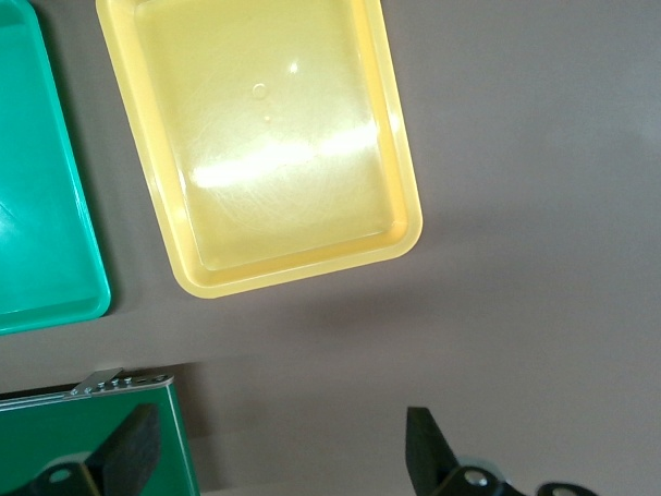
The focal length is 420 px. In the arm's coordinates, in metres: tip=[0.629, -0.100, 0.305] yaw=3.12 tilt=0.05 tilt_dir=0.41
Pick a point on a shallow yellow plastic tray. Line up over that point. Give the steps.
Shallow yellow plastic tray: pixel (262, 103)
Spot straight below the gripper: (315, 279)
Error right in the image ≈ -0.052 m
Error up in the image ≈ 0.188 m
Image right, in the arm's axes = (cos(yaw), sin(yaw)) = (cos(3.12), sin(3.12)) = (-1.000, 0.022)
Image up, in the arm's axes = (-sin(yaw), cos(yaw)) = (-0.022, -1.000)
Move = error right × image right + error up × image up = -0.052 × (-1.000, 0.022) + 0.188 × (-0.022, -1.000) = (0.048, -0.189) m
Target = tip + move = (0.629, -0.100) + (0.048, -0.189) = (0.677, -0.289) m
Length of the move = √(0.048² + (-0.189)²) = 0.195 m
Lined up to begin with (within 0.02 m)? 0.195 ≥ 0.02, so no
